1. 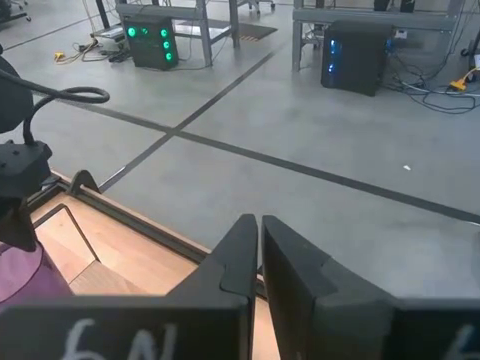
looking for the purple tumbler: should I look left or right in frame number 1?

left

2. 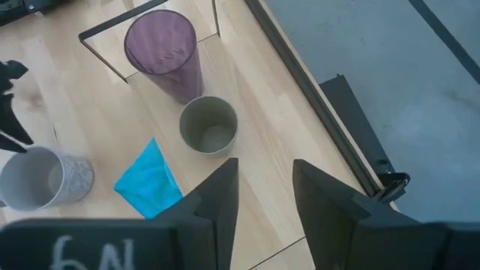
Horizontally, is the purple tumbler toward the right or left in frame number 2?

left

